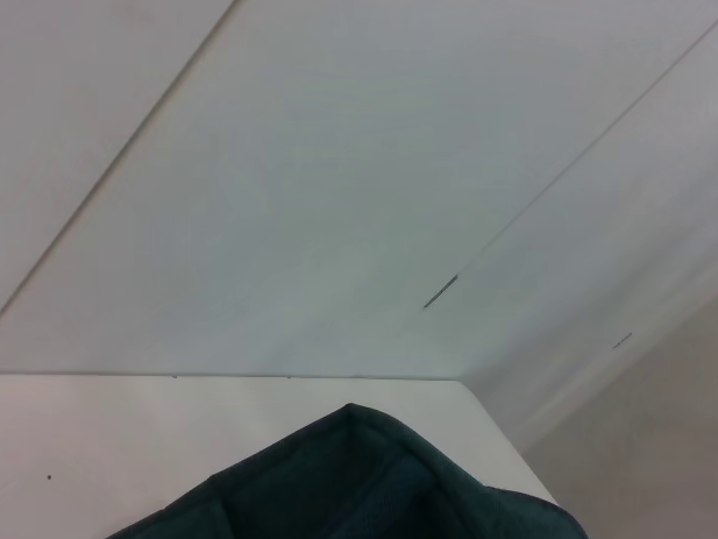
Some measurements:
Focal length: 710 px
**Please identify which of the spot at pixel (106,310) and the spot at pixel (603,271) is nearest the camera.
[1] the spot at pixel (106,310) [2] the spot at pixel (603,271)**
1

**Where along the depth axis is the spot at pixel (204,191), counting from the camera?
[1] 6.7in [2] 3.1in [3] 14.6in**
3

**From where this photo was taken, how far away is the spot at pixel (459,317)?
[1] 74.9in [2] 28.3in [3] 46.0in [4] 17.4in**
2

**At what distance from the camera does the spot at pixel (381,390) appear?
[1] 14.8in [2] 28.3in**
2

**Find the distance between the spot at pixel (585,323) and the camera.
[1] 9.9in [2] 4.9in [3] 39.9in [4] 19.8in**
3

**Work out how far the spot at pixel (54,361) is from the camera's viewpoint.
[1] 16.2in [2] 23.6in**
1

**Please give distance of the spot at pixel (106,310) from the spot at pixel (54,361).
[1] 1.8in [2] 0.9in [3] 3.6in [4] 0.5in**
1

